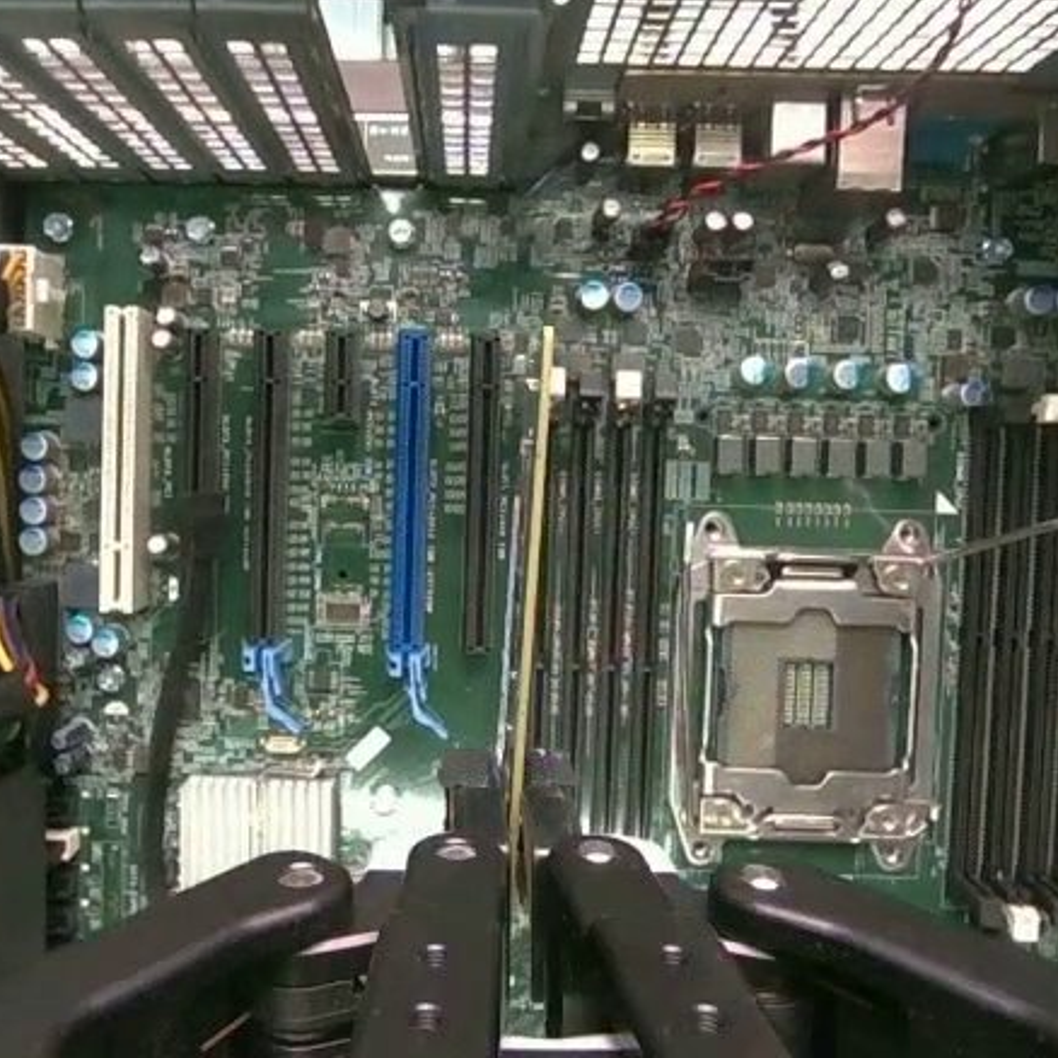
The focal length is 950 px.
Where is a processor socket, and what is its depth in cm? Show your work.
Location: (810, 648)
Edge pixels: (802, 839), (809, 552)
Span in the image = √((809 - 802)² + (839 - 552)²) = 287 px
Real span ≈ 8.4 cm
Distance = focal length × real span / span in the image = 950 × 8.4 / 287 = 27.8 cm
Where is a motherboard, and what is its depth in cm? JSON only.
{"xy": [815, 387], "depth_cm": 27.4}
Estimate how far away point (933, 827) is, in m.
0.278
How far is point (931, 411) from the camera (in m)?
0.274
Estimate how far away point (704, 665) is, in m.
0.276
